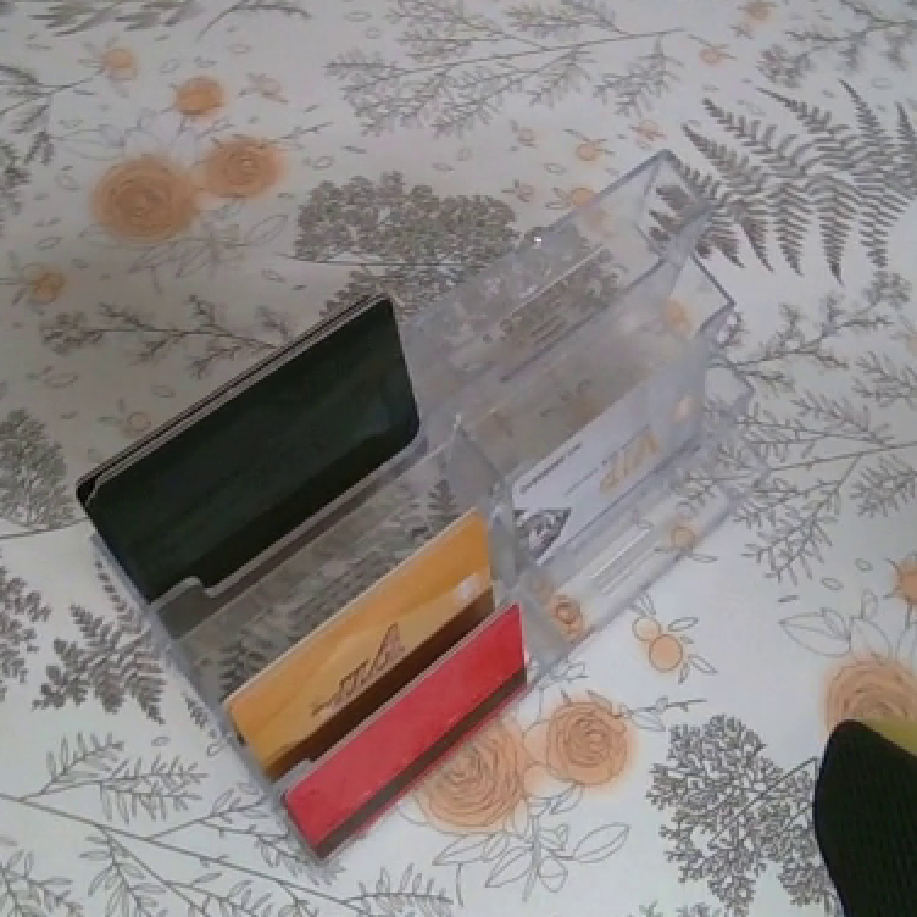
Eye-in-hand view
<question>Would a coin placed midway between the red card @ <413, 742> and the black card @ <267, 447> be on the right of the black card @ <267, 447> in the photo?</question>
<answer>yes</answer>
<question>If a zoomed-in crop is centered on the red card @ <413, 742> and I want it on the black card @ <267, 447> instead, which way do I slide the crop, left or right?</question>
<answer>left</answer>
